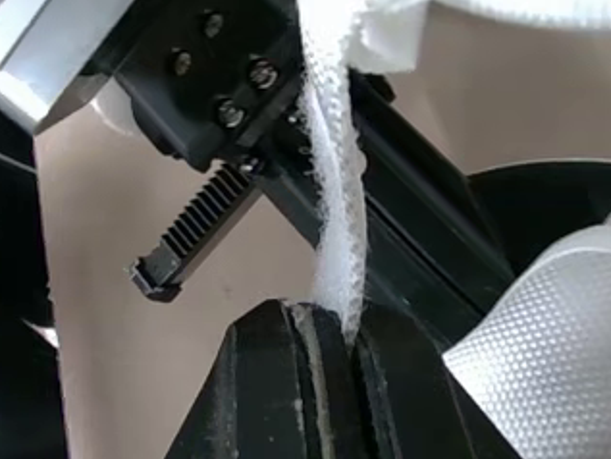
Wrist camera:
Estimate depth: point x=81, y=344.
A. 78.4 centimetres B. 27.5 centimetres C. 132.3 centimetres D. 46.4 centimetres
B.
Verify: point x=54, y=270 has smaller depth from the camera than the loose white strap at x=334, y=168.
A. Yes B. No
B.
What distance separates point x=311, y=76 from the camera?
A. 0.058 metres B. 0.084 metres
B.
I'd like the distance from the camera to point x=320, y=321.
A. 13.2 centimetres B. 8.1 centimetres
B.
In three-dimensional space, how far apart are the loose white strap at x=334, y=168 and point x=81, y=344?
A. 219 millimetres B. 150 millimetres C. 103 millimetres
A.
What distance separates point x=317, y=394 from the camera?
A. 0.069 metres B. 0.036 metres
A.
